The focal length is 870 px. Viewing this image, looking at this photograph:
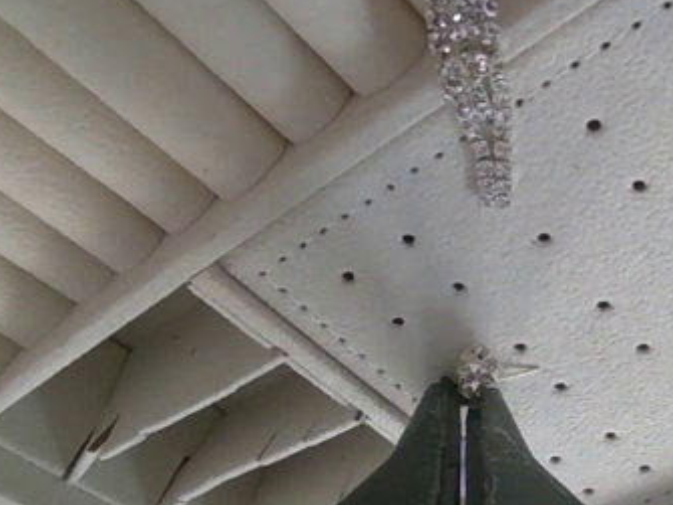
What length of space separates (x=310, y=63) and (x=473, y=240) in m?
0.034

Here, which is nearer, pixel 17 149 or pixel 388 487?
pixel 388 487

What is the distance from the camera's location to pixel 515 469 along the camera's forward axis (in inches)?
3.91

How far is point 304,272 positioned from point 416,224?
2.0 centimetres

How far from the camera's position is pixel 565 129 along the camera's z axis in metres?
0.113

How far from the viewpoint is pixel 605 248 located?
0.124 metres

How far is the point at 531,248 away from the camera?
0.415ft

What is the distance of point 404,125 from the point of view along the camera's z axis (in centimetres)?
11.3

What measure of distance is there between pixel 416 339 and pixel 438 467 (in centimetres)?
4.2

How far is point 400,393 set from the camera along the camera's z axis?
0.493 feet

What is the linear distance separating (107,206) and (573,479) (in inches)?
3.83

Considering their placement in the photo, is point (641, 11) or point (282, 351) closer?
point (641, 11)

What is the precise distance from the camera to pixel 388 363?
0.481 feet

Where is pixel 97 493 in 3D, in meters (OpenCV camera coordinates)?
(-0.046, 0.048, 0.177)

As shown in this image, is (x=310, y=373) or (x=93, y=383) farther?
(x=93, y=383)

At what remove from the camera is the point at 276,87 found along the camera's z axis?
12.3 cm

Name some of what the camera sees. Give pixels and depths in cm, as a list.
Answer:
- tiny glittering stud (479, 371): 14.4 cm

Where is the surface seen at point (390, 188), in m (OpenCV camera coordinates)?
(0.008, -0.009, 0.124)
